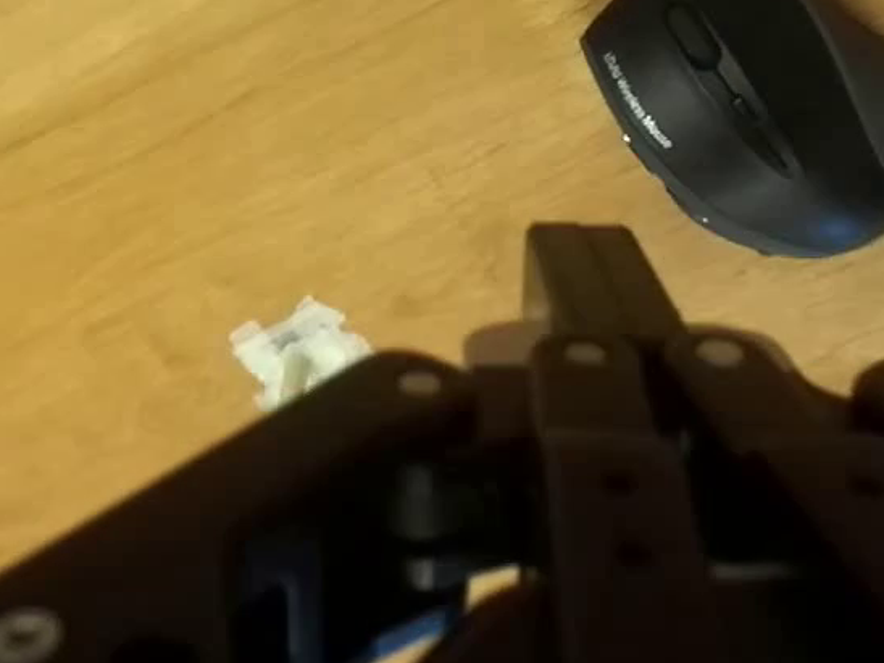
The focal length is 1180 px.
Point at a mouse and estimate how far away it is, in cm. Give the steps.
Location: (776, 102)
Edge pixels: (674, 202), (847, 5)
Apparent span = sqrt((847 - 674)**2 + (202 - 5)**2) = 262 px
Physical span ~ 6.9 cm
Distance from the camera = focal length * physical span / apparent span = 1180 * 6.9 / 262 = 31.1 cm
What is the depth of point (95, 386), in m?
0.422
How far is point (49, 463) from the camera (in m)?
0.441
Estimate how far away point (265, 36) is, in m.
0.353
